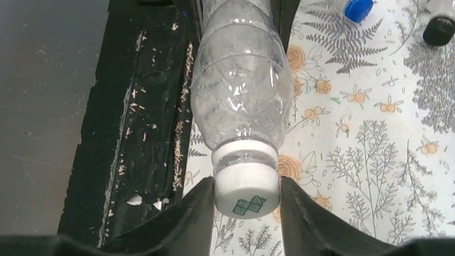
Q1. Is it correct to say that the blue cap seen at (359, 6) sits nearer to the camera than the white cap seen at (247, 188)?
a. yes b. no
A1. b

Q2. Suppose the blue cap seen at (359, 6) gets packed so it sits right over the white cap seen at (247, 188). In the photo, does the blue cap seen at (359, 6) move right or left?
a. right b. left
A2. b

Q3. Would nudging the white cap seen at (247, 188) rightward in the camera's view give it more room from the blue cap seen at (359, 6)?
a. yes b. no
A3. b

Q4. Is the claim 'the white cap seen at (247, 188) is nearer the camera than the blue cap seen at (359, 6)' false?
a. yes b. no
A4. b

